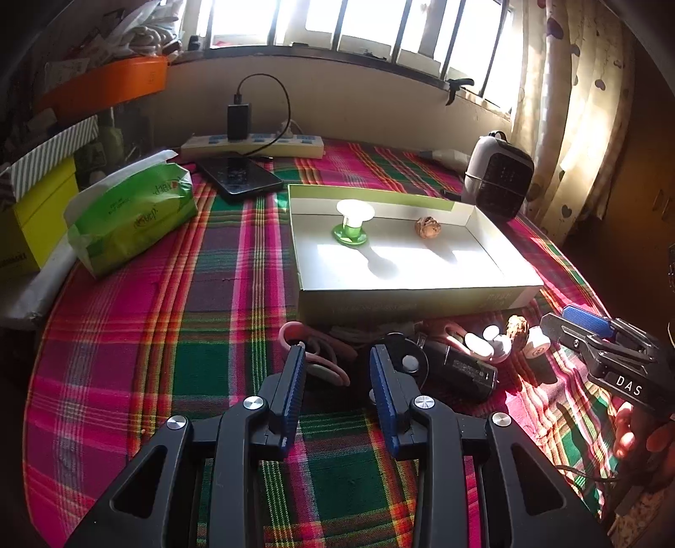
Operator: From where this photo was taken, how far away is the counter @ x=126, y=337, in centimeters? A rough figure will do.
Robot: 14 centimeters
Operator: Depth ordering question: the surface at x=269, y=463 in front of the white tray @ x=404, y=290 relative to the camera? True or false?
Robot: True
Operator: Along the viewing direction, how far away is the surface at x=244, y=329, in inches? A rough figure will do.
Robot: 7 inches
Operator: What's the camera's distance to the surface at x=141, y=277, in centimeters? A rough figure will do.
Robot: 18 centimeters
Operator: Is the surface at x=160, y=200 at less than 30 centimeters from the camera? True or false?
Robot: True
